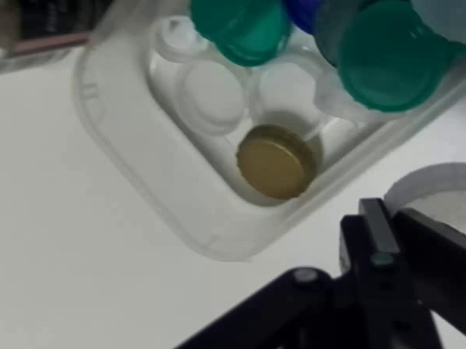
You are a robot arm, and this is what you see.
Would the gold cap located at (276, 162) go between two walls 0.09m apart? Write 1 for yes and 0 for no.
1
How much distance lies between the gold cap located at (276, 162) and the small white cap located at (460, 193), point to point? Tell me briefly.
Around 0.105m, point to point.
Can you tell me which is farther away, the small white cap located at (460, 193) or the gold cap located at (276, 162)? Tell me briefly.
Farther: the gold cap
